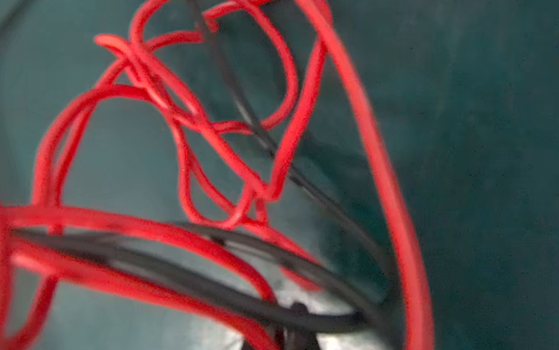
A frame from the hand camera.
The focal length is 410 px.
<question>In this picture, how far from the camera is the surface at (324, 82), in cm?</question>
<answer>11</answer>
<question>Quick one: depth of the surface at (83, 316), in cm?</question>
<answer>16</answer>
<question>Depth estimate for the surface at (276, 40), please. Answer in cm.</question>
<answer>11</answer>
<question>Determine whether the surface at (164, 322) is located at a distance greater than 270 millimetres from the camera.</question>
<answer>no</answer>
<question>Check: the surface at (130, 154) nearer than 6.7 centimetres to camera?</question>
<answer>no</answer>
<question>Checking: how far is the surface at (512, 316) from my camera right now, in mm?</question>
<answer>107</answer>
